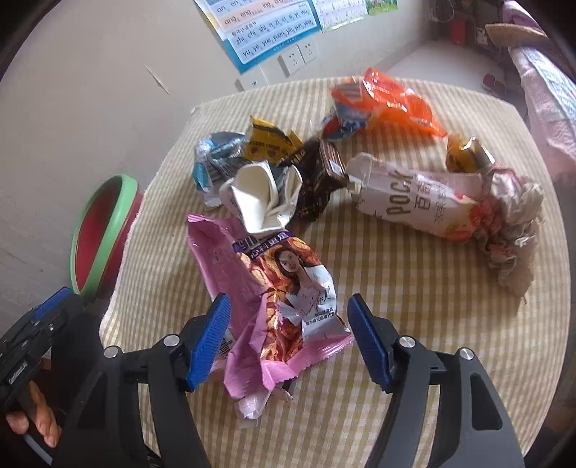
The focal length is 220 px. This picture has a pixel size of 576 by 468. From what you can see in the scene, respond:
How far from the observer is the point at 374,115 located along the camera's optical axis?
14.8 cm

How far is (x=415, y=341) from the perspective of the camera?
0.069 meters

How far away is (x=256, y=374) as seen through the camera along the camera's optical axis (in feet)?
0.332

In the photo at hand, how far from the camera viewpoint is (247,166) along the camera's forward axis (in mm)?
127

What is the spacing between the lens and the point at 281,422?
4.68 inches

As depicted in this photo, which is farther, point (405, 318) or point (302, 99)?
point (302, 99)

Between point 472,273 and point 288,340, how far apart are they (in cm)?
13.2

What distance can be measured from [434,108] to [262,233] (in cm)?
23.4

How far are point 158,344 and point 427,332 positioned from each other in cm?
14.7

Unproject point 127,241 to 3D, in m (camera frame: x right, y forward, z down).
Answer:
(-0.223, 0.248, -0.003)

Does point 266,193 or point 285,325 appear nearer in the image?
point 285,325

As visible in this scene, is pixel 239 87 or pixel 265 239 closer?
pixel 265 239

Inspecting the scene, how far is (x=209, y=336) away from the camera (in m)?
0.082

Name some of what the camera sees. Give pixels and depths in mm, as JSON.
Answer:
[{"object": "yellow checked tablecloth", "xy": [414, 306], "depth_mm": 122}, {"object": "white carton", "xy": [259, 194], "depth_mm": 131}, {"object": "dark brown box", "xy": [320, 176], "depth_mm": 137}, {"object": "white Pocky box", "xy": [414, 202], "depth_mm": 114}, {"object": "orange wrapper", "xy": [392, 97], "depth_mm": 139}, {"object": "pink snack bag", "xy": [252, 274], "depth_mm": 113}]

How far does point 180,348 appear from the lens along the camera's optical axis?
0.068 meters

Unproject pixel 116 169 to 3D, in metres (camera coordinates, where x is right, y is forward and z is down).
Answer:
(-0.417, 0.394, -0.178)

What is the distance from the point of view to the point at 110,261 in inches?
8.92

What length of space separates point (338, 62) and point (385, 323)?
967mm
